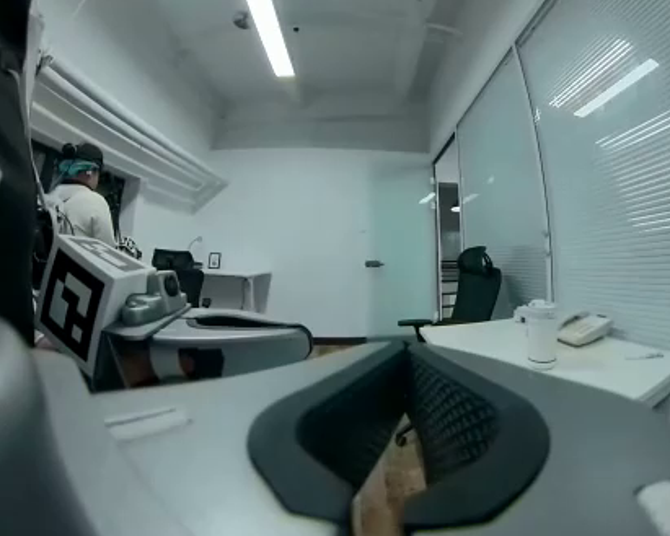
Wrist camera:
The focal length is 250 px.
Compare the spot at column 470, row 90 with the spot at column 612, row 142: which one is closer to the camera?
The spot at column 612, row 142.
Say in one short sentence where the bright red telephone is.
The telephone isn't red but white or off-white, and it sits on the white desk at the right.
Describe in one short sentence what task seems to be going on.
A gripper is being moved around an office, but it isn't holding anything visible, so the exact task is unclear.
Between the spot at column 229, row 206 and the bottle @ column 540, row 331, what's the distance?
3.46 m.
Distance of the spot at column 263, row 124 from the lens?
3.13 m.
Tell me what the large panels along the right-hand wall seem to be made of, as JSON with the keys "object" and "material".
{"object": "right-hand wall panels", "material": "glass"}
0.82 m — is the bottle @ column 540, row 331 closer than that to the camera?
Yes.
